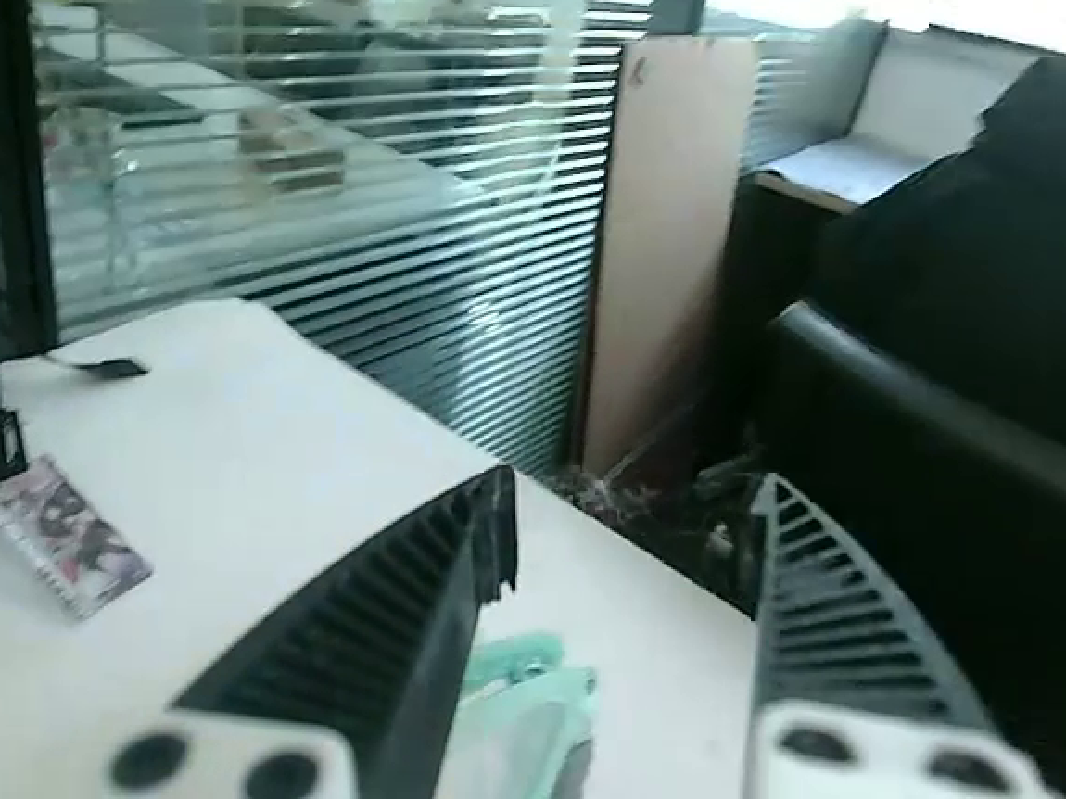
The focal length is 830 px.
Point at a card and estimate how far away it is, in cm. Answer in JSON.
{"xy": [52, 531], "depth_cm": 47.8}
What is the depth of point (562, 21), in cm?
107.8
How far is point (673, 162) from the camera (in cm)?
126.6
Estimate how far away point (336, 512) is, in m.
0.57
